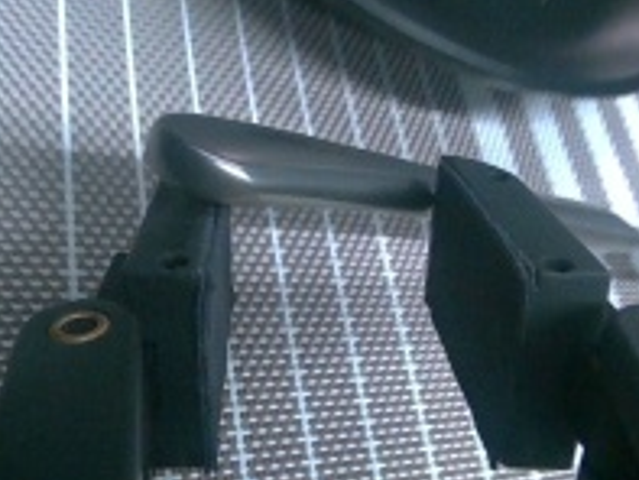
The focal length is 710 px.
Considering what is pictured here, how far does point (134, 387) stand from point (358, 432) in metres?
0.07

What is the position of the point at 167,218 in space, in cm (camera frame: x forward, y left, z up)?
(8.6, 1.9, 0.3)

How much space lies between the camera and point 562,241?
3.21 inches

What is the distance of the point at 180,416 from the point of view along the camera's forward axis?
0.251ft

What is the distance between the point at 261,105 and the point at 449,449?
0.253ft

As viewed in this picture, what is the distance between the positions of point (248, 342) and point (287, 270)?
17mm

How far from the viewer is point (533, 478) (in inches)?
5.77

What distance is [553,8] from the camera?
20.2 centimetres

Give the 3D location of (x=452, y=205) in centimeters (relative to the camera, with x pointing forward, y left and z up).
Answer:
(9.5, -1.7, 0.5)

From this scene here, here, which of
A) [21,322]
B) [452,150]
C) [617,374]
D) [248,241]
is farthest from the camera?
[452,150]

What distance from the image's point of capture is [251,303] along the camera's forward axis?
127 millimetres

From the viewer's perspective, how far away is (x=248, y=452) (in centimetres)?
11.6

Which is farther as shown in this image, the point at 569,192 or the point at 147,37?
the point at 569,192

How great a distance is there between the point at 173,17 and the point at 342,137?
44mm

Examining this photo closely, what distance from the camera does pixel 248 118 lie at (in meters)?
0.14

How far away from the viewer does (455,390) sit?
144mm

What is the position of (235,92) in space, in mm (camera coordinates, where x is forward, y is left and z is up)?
(143, 18, 31)

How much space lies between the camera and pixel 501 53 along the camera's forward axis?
0.15 meters

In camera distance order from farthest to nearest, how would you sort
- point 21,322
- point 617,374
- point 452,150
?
point 452,150, point 21,322, point 617,374

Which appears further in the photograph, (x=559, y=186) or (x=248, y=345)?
(x=559, y=186)

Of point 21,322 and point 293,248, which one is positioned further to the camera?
point 293,248

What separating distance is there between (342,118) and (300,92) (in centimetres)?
1.1

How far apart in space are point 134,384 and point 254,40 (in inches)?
4.16
